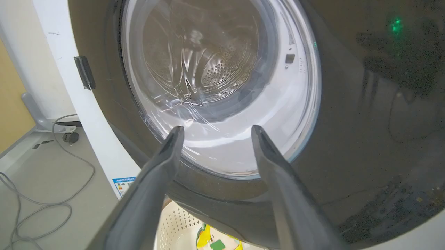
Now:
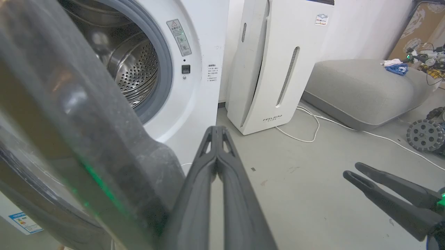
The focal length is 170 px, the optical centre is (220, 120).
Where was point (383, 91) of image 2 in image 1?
out of view
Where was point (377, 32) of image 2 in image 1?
out of view
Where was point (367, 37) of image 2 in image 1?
out of view
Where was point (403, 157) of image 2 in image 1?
out of view
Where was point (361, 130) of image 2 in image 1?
out of view
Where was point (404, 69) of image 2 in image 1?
out of view
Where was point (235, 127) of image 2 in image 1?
hidden
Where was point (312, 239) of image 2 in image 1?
out of view
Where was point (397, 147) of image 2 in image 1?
out of view
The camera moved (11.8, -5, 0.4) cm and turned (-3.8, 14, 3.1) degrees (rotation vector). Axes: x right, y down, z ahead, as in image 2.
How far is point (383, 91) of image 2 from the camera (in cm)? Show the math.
Match in image 1: out of view, so can't triangulate
Depth: about 92.7 cm
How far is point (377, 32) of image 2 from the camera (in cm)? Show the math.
Match in image 1: out of view, so can't triangulate
Depth: about 146.0 cm
